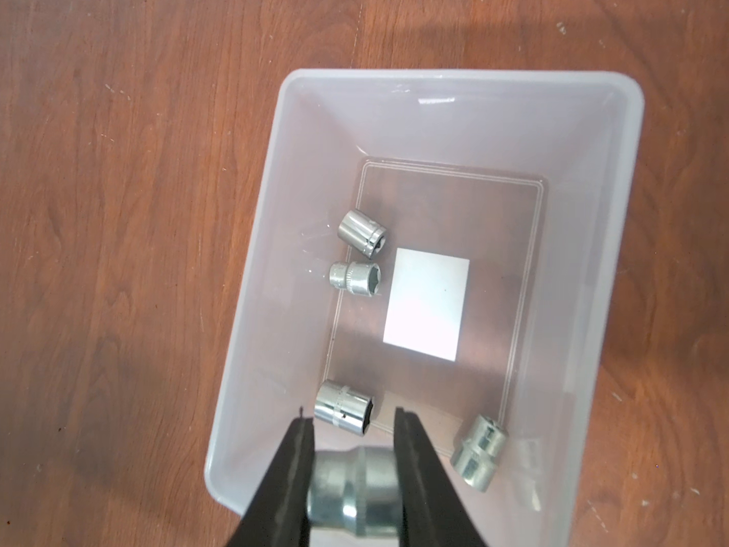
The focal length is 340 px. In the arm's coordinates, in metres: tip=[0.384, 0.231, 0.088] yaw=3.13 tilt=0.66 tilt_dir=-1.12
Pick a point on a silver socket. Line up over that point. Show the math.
Silver socket: pixel (354, 493)
Spot straight below the gripper: (358, 437)
Error right in the image ≈ 0.008 m
Error up in the image ≈ 0.000 m
Image right, in the arm's axes = (cos(yaw), sin(yaw)) = (cos(3.13), sin(3.13)) = (-1.000, 0.012)
Image up, in the arm's axes = (-sin(yaw), cos(yaw)) = (-0.012, -1.000)
Move = error right * image right + error up * image up = 0.008 * (-1.000, 0.012) + 0.000 * (-0.012, -1.000) = (-0.008, 0.000) m
Target = tip + move = (0.384, 0.231) + (-0.008, 0.000) = (0.376, 0.231) m
Distance to move = sqrt((-0.008)^2 + 0.000^2) = 0.008 m
Already lined up (within 0.02 m)? 0.008 < 0.02, so yes
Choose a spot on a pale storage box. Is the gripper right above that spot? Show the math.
Pale storage box: pixel (619, 204)
Spot straight below the gripper: (358, 437)
Error right in the image ≈ 0.067 m
Error up in the image ≈ 0.059 m
Image right, in the arm's axes = (cos(yaw), sin(yaw)) = (cos(3.13), sin(3.13)) = (-1.000, 0.012)
Image up, in the arm's axes = (-sin(yaw), cos(yaw)) = (-0.012, -1.000)
Move = error right * image right + error up * image up = 0.067 * (-1.000, 0.012) + 0.059 * (-0.012, -1.000) = (-0.068, -0.058) m
Target = tip + move = (0.384, 0.231) + (-0.068, -0.058) = (0.316, 0.173) m
Distance to move = sqrt((-0.068)^2 + (-0.058)^2) = 0.089 m
Lined up (within 0.02 m)? 0.089 >= 0.02, so no
